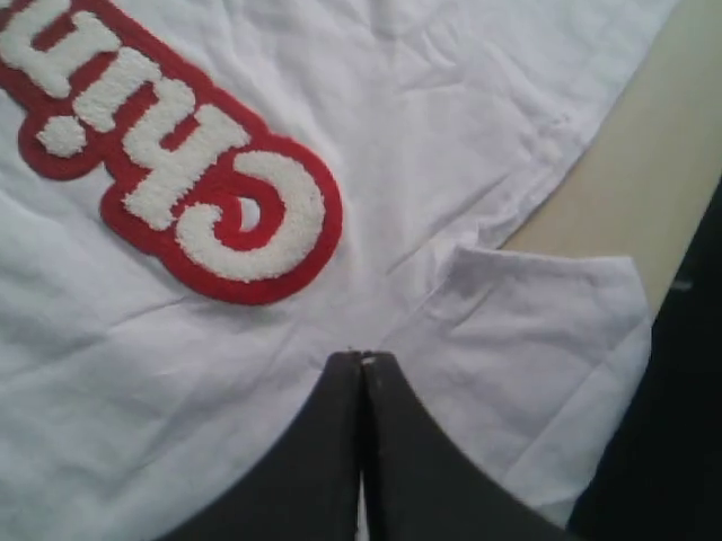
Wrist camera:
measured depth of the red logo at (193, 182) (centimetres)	26.4
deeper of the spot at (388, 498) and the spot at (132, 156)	spot at (132, 156)
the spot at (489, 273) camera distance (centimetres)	28.1
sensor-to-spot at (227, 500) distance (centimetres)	6.6
